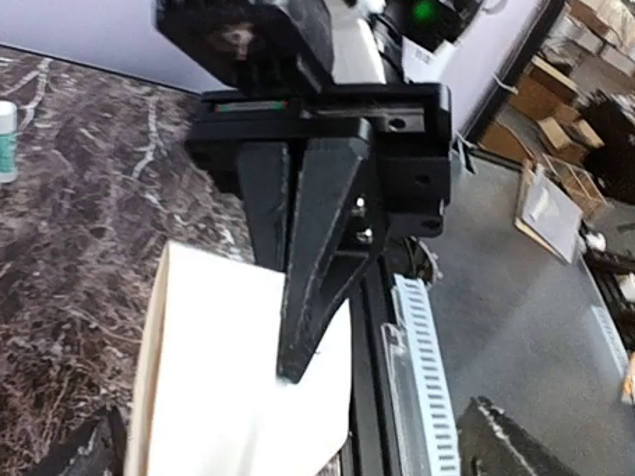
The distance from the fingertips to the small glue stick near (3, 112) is 0.42 metres.
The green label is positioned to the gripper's left.
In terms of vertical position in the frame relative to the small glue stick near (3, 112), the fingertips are further down.
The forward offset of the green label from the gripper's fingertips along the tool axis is 0.32 metres.
